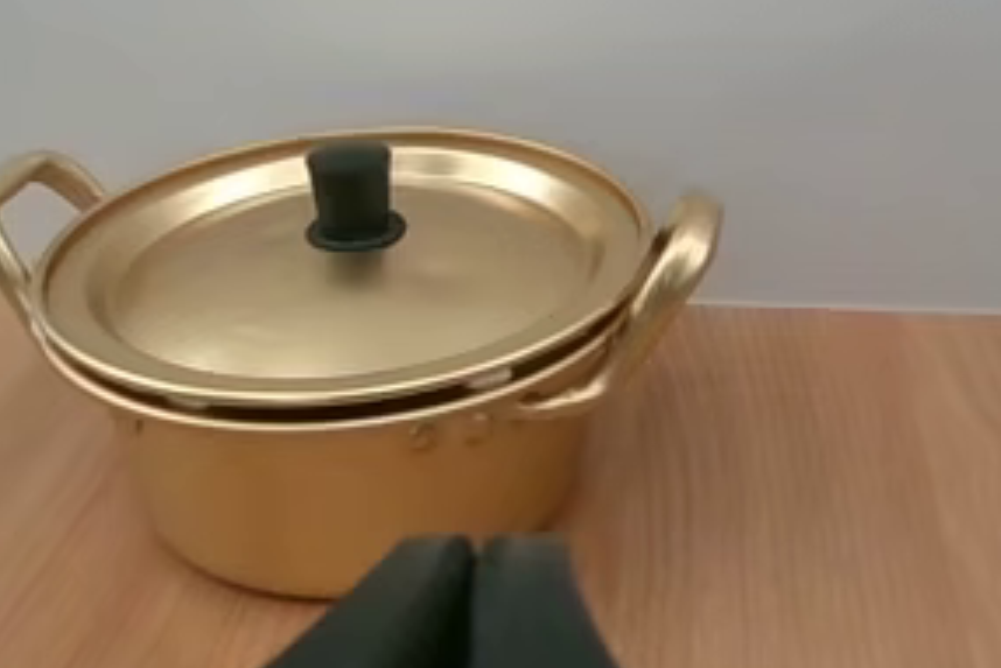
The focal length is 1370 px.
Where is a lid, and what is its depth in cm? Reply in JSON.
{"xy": [330, 271], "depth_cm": 36.2}
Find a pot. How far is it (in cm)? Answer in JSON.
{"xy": [351, 347], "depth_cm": 33.1}
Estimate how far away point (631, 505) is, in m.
0.40
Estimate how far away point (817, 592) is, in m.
0.36
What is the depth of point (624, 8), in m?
0.46
